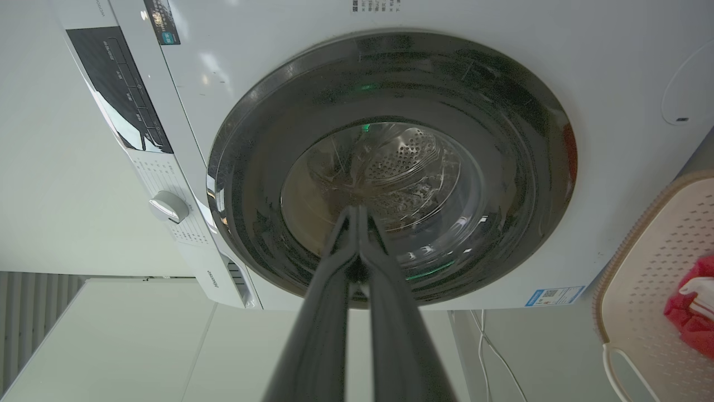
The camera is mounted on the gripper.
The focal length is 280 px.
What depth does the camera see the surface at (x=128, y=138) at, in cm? 37.2 centimeters
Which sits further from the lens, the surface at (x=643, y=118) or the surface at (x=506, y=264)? the surface at (x=506, y=264)
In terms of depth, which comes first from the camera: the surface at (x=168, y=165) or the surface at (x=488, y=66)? the surface at (x=488, y=66)
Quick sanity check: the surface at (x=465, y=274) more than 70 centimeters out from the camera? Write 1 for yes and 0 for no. 0
